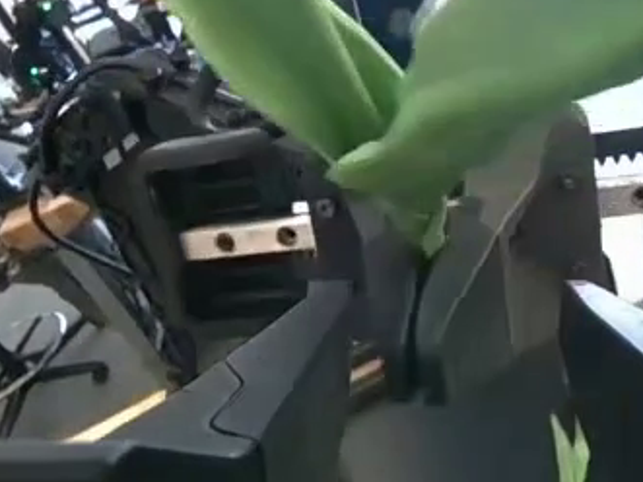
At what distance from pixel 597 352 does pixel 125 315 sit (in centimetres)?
182.6

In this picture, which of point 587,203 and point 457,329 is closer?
point 457,329

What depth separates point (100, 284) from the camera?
175.1cm

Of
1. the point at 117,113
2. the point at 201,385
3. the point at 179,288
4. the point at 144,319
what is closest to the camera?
the point at 201,385

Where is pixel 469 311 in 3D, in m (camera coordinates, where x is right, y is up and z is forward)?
(0.029, -0.014, 0.123)

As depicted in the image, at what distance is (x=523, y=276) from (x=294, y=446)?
0.094 meters

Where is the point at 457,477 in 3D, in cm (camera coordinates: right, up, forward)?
(12.3, -21.1, 56.4)

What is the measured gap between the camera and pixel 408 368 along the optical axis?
0.384 ft

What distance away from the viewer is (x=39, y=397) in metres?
2.472

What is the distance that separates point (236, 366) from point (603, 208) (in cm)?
12.3

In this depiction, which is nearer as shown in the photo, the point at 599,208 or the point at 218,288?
the point at 599,208

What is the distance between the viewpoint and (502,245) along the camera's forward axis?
0.133 meters

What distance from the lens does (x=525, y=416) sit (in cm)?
57.8

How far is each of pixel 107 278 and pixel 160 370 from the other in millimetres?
329

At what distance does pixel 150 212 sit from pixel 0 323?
319.6 centimetres

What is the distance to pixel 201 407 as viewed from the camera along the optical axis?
67 millimetres

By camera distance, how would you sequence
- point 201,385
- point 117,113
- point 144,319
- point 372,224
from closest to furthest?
point 201,385
point 372,224
point 117,113
point 144,319

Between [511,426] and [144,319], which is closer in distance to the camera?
[511,426]

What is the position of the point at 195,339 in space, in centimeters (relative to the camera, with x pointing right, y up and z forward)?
(-4.0, -3.1, 21.4)

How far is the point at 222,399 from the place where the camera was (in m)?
0.068

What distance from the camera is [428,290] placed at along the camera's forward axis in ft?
0.408

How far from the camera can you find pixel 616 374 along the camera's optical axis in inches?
3.18
